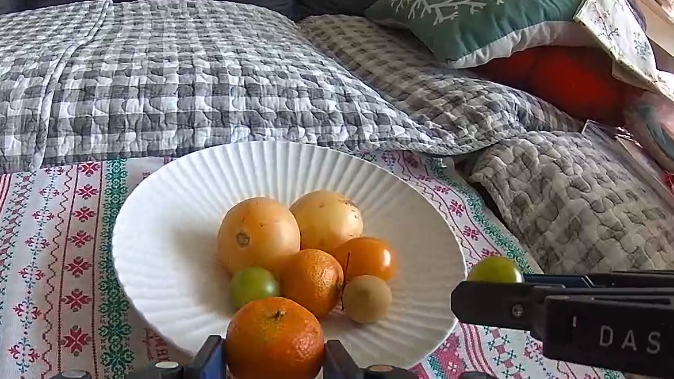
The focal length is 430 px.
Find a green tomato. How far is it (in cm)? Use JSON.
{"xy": [252, 282], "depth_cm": 22.0}
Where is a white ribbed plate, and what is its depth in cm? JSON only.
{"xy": [172, 277], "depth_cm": 23.5}
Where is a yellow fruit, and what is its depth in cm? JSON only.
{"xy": [329, 217], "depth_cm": 26.1}
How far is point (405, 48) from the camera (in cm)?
59.9
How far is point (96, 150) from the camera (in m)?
0.339
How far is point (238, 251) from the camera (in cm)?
24.1
